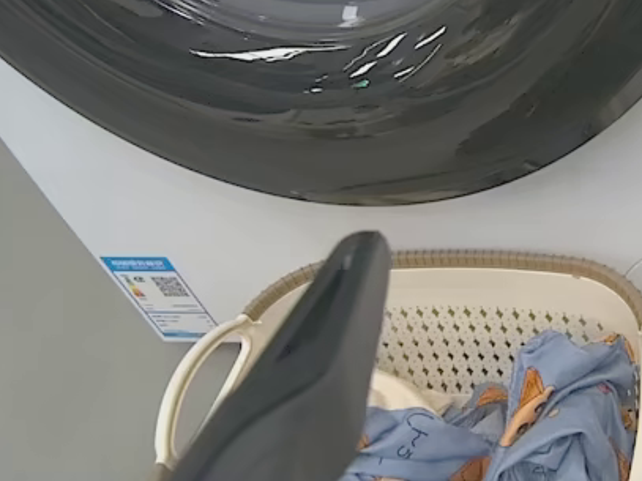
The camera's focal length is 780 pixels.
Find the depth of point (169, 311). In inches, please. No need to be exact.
Roughly 27 in from the viewpoint.
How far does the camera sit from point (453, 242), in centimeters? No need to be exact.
Maybe 53 cm.
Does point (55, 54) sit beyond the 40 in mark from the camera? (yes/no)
no
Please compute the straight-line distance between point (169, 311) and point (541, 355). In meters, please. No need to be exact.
About 0.34 m, straight-line.
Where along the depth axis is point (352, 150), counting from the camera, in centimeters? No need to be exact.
It's about 44 cm away.
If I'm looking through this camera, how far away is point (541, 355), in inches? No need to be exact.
It's 18 in away.
